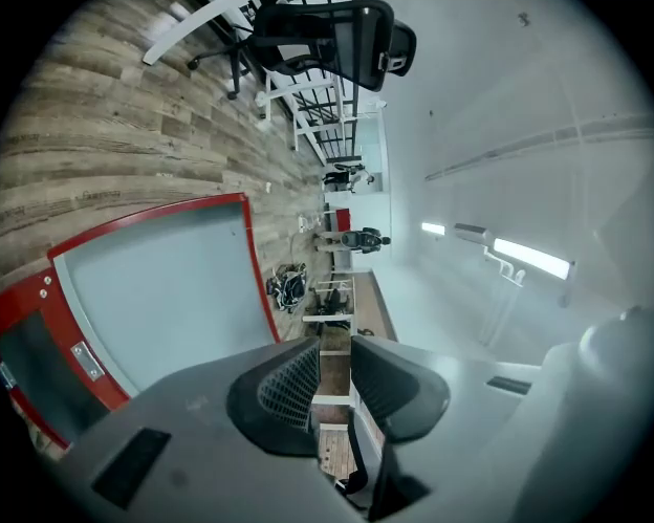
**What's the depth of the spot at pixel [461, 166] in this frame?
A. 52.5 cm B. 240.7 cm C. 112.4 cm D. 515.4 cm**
B

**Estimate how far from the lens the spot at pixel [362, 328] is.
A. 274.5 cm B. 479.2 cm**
A

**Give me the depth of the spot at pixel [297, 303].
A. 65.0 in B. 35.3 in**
A

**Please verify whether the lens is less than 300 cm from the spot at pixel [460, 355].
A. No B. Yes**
B

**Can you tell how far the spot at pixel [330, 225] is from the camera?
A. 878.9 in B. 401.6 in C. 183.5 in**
C

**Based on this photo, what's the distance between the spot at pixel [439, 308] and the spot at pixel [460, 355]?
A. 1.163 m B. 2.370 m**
A

